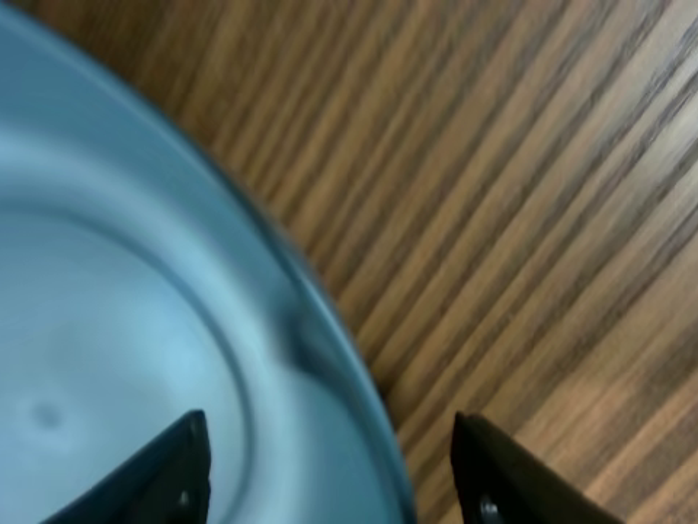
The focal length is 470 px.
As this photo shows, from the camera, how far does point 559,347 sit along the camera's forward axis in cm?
10.8

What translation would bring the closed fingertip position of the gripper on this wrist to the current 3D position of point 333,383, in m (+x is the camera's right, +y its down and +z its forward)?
(-0.002, -0.006, 0.018)

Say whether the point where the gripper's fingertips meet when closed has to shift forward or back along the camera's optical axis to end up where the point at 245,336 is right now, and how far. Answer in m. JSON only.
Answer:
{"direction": "forward", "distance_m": 0.018}

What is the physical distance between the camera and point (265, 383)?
11.6 cm

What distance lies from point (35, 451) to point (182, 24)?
12.2 cm

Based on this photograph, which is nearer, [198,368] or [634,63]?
[634,63]

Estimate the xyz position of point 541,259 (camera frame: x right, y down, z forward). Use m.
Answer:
(0.042, 0.000, 0.104)

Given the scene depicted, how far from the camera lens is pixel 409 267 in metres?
0.107

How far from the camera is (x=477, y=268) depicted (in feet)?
0.347

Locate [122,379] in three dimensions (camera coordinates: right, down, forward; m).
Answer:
(-0.059, 0.031, 0.122)

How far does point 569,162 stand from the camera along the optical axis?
9.8cm

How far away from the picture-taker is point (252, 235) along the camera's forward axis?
0.347ft

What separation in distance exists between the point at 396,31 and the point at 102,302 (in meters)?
0.094

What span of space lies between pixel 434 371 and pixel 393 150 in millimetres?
53

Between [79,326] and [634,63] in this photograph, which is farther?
[79,326]

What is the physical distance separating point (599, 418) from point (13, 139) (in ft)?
0.496

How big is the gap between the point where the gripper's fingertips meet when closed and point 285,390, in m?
0.025

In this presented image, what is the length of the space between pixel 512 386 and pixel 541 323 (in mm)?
17

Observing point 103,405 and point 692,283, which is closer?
point 692,283

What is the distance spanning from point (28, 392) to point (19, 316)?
0.073 ft

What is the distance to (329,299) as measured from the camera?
111mm

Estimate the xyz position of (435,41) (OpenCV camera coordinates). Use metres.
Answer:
(0.017, -0.045, 0.095)

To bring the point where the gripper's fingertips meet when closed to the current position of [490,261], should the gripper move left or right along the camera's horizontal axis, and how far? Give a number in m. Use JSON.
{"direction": "right", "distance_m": 0.033}

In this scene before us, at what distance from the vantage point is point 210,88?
10.2cm

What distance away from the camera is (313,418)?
0.116m
